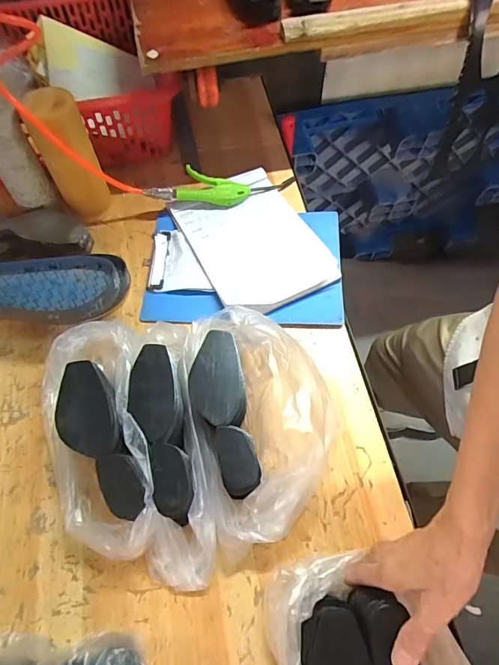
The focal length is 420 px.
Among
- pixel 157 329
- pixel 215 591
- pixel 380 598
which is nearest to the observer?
pixel 380 598

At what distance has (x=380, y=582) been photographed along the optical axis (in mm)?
422

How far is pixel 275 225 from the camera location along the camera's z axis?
2.477 ft

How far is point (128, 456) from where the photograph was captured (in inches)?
19.39

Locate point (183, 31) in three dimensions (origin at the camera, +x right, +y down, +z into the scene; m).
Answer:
(-0.105, -0.478, 0.674)

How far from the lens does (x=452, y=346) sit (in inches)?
23.90

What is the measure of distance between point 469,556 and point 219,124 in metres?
0.784

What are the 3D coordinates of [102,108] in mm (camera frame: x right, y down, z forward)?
(-238, -363, 687)

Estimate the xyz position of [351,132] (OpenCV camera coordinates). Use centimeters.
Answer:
(28.4, -55.5, 118.1)

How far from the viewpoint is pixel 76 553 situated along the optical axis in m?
0.516

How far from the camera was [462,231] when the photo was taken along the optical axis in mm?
1621

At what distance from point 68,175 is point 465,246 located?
1.466 metres

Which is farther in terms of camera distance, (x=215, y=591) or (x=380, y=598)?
(x=215, y=591)

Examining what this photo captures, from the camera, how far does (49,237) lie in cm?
67.8

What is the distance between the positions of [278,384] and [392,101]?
39.68 inches

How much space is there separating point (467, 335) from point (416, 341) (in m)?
0.120

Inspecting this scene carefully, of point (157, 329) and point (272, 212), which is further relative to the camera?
point (272, 212)

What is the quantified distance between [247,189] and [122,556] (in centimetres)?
60.6

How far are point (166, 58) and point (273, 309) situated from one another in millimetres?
408

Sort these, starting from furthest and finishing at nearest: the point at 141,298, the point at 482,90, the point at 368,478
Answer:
the point at 482,90, the point at 141,298, the point at 368,478

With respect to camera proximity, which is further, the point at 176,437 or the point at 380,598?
the point at 176,437

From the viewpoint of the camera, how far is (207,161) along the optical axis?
0.862m

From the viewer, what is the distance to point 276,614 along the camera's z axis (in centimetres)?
45.3
